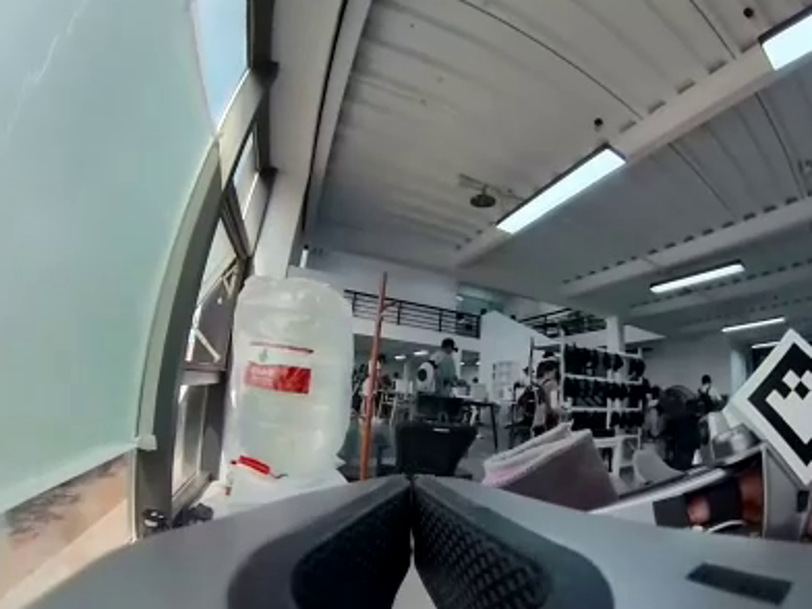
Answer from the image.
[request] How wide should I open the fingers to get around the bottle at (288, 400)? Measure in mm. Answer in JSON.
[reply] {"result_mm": 265}
